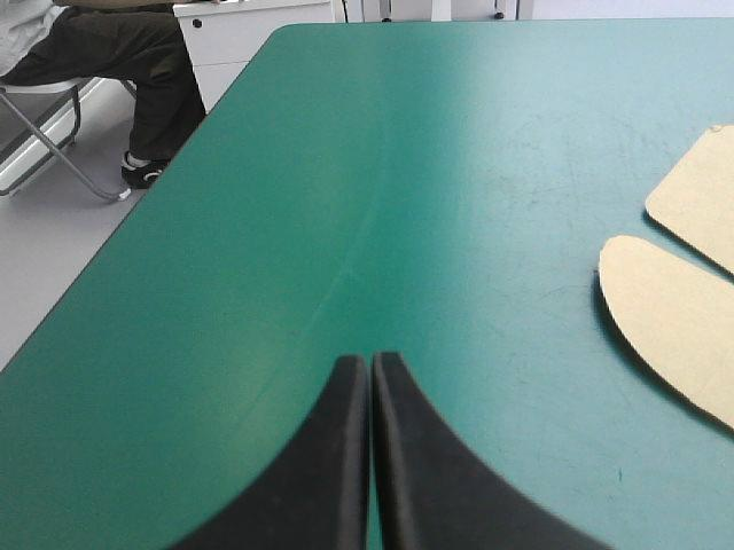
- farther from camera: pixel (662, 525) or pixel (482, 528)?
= pixel (662, 525)
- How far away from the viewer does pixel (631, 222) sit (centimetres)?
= 38.7
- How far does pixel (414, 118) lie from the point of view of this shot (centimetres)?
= 52.3
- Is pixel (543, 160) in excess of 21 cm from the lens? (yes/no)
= yes
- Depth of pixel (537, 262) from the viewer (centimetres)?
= 36.5
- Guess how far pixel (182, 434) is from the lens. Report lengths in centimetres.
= 29.4
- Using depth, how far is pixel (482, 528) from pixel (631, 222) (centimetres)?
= 37.1
